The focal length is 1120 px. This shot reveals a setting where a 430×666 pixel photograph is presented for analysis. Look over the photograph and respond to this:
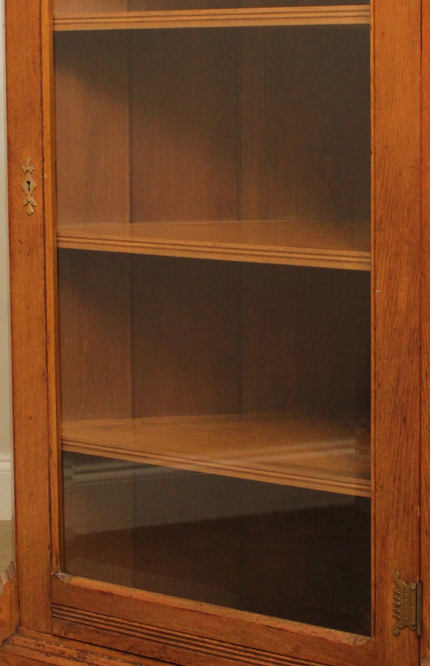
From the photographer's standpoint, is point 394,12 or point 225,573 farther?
point 225,573

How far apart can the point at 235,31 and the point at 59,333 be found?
0.44m

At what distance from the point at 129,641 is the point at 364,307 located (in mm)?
522

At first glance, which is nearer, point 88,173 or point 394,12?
point 394,12

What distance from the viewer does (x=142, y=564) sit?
1.43 m

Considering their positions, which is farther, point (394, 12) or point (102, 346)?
point (102, 346)

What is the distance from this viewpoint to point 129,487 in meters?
1.45

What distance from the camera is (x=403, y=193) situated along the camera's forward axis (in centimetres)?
120

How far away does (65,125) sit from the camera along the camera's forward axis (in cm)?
139

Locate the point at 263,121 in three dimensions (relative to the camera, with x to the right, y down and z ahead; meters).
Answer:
(0.06, -0.25, 1.31)

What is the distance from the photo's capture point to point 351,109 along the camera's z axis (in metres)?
1.23

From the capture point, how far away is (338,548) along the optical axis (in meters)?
1.32

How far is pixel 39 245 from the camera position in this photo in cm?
140

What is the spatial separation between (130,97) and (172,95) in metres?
0.06

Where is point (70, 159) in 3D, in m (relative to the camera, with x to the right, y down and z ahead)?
(-0.18, -0.22, 1.40)

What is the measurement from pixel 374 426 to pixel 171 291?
32 cm

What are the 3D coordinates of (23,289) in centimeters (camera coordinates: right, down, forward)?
(-24, -6, 141)

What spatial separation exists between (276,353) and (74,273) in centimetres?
28

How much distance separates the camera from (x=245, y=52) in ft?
4.25

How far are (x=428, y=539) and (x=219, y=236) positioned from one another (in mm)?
428

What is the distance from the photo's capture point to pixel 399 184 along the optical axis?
47.2 inches
